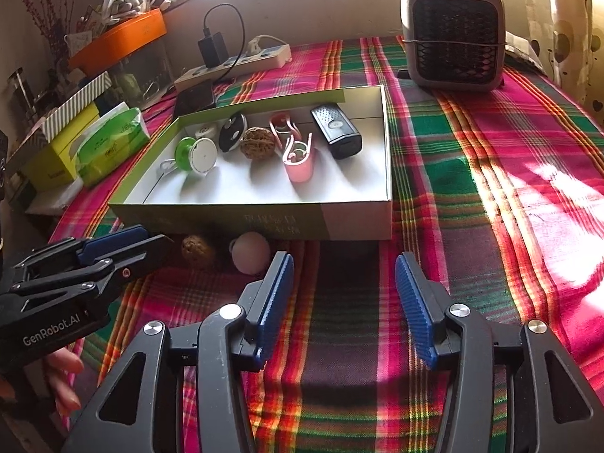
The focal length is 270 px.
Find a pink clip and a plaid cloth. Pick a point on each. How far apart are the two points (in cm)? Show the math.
Pink clip: at (298, 160), depth ≈ 21.9 cm
Plaid cloth: at (519, 205), depth ≈ 16.5 cm
Gap across the image ≈ 16.6 cm
Depth gap = 21.9 − 16.5 = 5.4 cm
Total distance = √(gap across the image² + depth gap²) = √(16.6² + 5.4²) = 17.5 cm
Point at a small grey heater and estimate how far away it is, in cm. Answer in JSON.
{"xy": [453, 20], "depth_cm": 22.9}
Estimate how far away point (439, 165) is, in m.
0.204
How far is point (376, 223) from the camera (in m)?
0.151
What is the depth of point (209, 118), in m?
0.277
